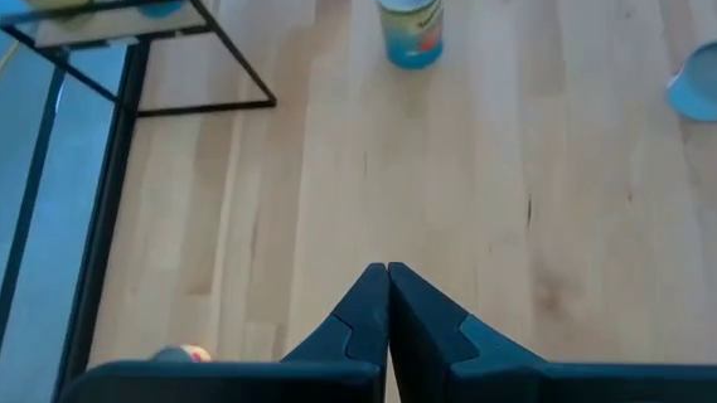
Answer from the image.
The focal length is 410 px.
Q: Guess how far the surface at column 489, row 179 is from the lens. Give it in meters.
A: 0.418 m or so.
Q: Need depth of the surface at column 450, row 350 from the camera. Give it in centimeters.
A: It's 6.2 cm away.
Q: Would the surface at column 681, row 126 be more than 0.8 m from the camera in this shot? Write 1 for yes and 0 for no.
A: 0
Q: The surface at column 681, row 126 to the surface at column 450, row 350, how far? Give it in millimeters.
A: About 453 mm apart.
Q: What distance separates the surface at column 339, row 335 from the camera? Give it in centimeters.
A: Around 6.5 cm.
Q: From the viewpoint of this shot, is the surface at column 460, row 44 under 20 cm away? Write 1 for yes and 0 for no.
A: 0
